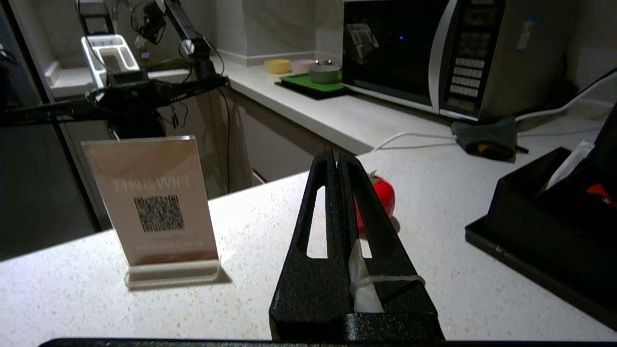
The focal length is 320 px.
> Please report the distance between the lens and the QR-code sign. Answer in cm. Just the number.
31
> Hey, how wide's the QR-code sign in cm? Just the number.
4
